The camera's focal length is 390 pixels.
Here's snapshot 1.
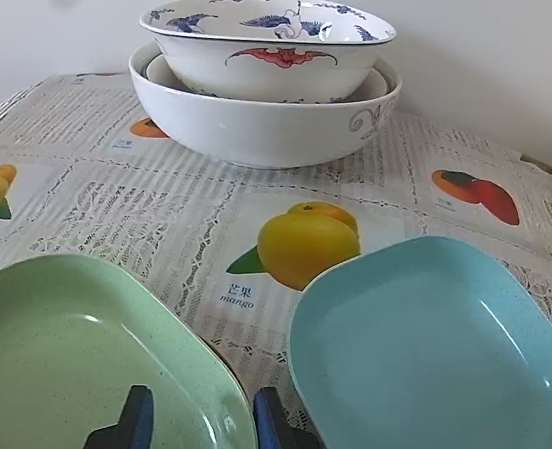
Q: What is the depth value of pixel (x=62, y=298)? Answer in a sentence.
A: I'd estimate 143 mm.
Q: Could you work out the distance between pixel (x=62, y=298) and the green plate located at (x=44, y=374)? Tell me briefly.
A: About 35 mm apart.
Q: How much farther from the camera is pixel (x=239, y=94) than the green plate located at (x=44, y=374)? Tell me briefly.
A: Around 106 mm deeper.
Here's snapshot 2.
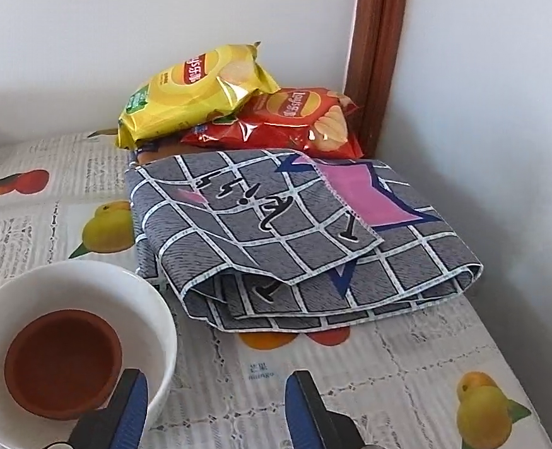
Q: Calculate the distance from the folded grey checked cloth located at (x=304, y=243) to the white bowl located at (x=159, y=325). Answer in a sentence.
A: I get 143 mm.
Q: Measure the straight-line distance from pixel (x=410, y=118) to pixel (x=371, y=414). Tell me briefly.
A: Estimated: 451 mm.
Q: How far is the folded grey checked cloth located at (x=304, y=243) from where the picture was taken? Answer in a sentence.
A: It's about 305 mm away.
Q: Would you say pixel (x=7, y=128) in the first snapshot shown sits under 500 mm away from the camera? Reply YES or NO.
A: YES.
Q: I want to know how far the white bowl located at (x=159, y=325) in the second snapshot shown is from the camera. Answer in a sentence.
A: That's 197 mm.
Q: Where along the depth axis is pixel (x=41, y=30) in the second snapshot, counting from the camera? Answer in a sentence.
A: It's roughly 398 mm from the lens.
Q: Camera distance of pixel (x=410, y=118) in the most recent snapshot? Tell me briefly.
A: 548 mm, roughly.
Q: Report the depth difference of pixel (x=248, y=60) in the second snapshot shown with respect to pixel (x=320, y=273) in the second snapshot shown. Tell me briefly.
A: Just about 105 mm.
